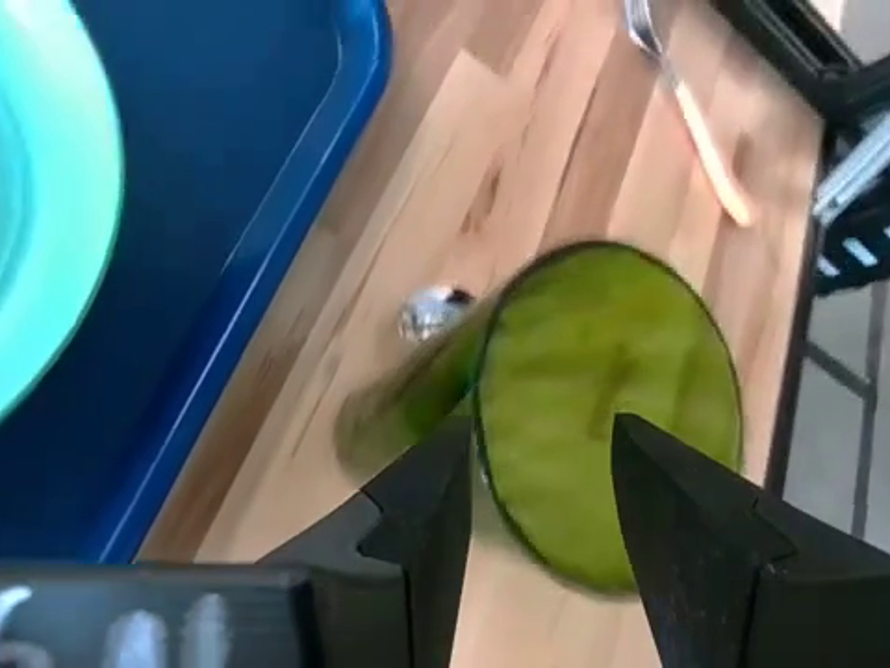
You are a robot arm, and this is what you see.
Which side edge, right or left, would the fork at <737, 206> leave the frame through if it took the shortest horizontal path out? -> right
To grab the fork at <737, 206>, should the gripper head right or left in the camera's view? -> right
